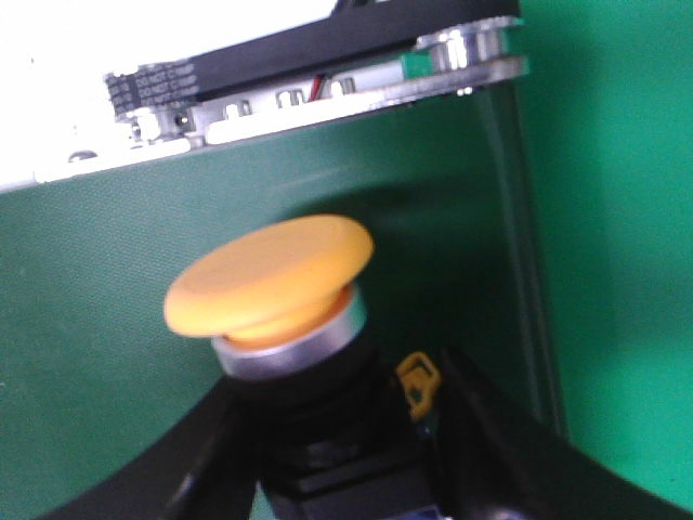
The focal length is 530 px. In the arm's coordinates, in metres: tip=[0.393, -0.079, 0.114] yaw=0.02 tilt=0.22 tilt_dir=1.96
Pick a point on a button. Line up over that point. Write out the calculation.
Button: at (272, 284)
Going straight down, the gripper lands at: (356, 393)
Offset right in the picture ≈ -0.012 m
Offset up in the picture ≈ 0.030 m
Picture right, in the arm's axes = (cos(yaw), sin(yaw)) = (cos(0.02), sin(0.02)) = (1.000, 0.020)
Picture up, in the arm's axes = (-sin(yaw), cos(yaw)) = (-0.020, 1.000)
Move = offset right × picture right + offset up × picture up = -0.012 × (1.000, 0.020) + 0.030 × (-0.020, 1.000) = (-0.013, 0.030) m
New position = tip + move = (0.393, -0.079) + (-0.013, 0.030) = (0.380, -0.049) m
Length of the move = √((-0.013)² + 0.030²) = 0.033 m
Lined up before the move (within 0.02 m)? 0.033 ≥ 0.02, so no
